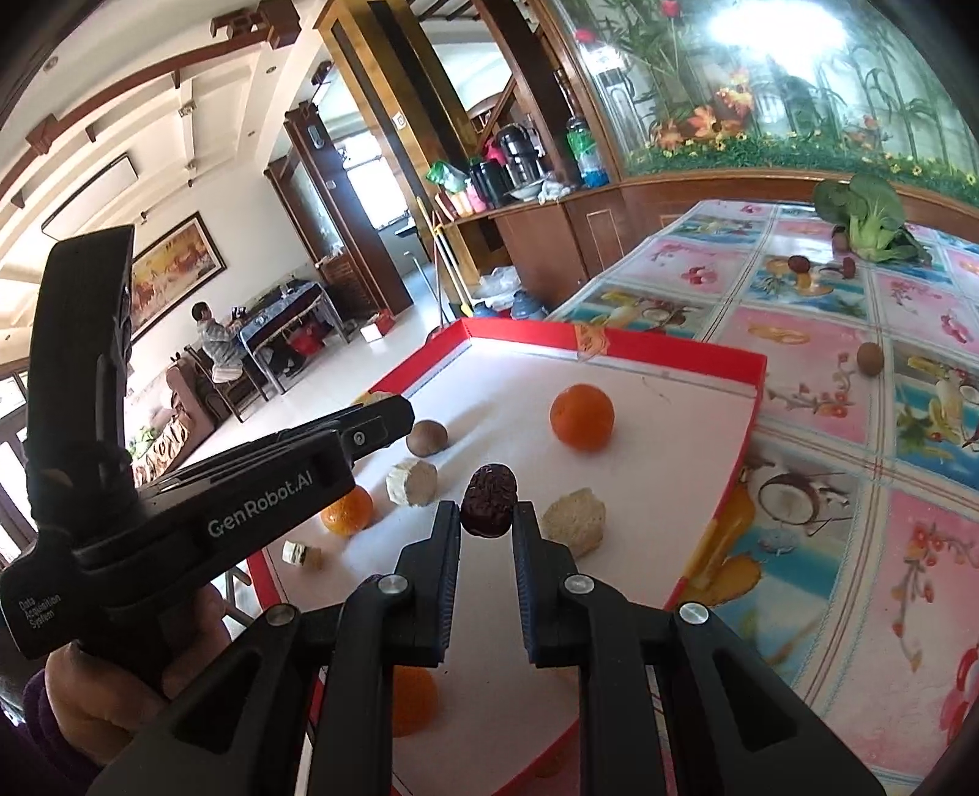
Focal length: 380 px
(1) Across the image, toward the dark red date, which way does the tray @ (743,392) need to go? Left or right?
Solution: left
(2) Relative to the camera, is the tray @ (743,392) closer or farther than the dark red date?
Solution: farther
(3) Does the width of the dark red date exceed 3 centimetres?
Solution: No.
